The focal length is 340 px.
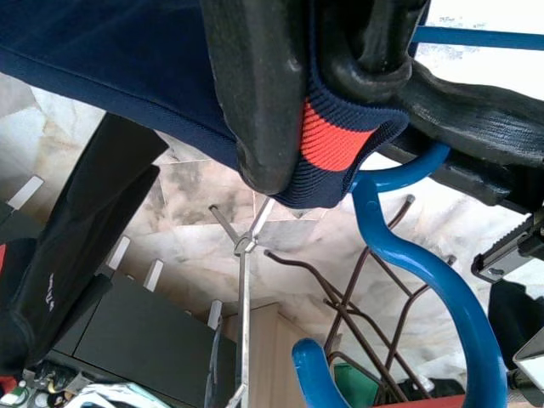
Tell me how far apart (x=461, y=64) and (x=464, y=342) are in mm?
961

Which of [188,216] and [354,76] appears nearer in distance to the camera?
[354,76]

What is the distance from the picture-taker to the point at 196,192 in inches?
45.64

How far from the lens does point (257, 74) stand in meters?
0.072

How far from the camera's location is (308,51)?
0.227 ft

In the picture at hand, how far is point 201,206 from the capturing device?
120.3cm

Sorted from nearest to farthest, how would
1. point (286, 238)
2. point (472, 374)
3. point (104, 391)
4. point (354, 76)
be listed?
1. point (354, 76)
2. point (472, 374)
3. point (104, 391)
4. point (286, 238)

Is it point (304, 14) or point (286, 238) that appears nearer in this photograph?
point (304, 14)

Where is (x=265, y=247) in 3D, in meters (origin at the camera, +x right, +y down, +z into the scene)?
(-0.024, 0.158, 1.339)

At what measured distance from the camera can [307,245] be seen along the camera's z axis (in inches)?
51.77

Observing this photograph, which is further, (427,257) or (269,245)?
(269,245)

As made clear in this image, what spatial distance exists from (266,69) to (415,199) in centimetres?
116.1

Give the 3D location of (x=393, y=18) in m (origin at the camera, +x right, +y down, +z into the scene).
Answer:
(0.022, -0.035, 0.062)

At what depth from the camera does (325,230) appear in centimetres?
125.8

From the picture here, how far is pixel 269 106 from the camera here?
0.231 ft

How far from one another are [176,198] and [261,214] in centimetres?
36.8

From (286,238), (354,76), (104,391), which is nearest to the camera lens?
(354,76)

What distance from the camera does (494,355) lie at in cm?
9.0

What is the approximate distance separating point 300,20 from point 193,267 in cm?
145.5

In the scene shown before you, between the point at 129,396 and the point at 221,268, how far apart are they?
570 millimetres

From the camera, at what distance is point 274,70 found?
7.0cm

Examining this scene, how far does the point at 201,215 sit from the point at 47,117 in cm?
56.0

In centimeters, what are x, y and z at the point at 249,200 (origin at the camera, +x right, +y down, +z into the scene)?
(-7.7, -2.5, 117.2)
